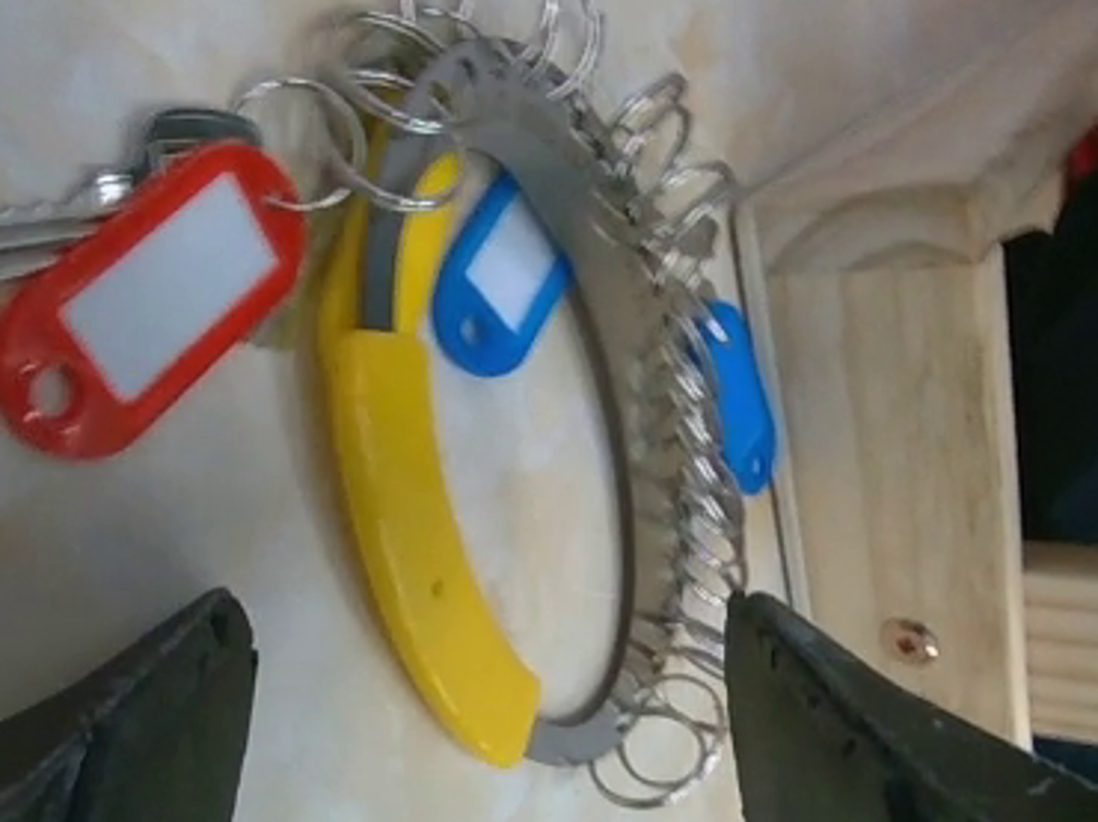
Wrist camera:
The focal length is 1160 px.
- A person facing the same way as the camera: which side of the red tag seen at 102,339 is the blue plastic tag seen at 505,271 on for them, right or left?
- Right
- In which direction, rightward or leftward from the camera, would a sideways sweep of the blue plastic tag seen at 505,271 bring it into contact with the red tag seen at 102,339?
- Leftward
